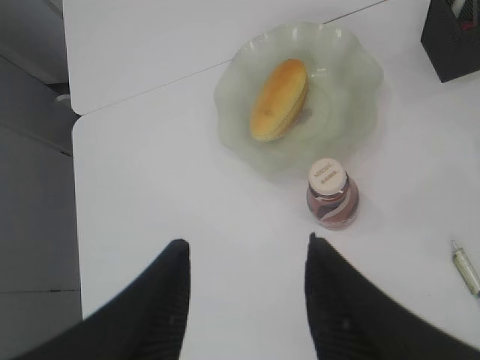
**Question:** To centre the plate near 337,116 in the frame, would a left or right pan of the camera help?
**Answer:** right

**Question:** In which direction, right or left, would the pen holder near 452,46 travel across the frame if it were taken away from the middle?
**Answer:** right

